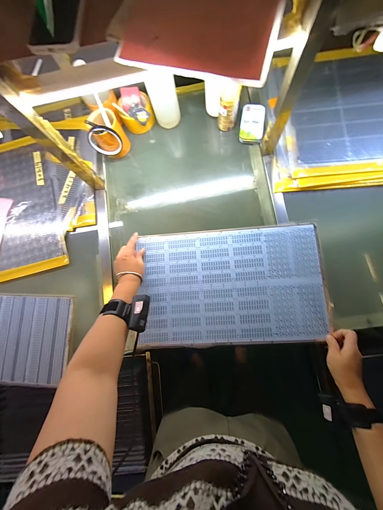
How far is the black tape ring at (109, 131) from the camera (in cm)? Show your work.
Edges: (88, 140), (121, 140)
Real span ~ 9.1 cm
Apparent span = 121 - 88 = 33 px
Focal length ~ 210 px
Depth = focal length * real span / apparent span = 210 * 9.1 / 33 = 57.9 cm
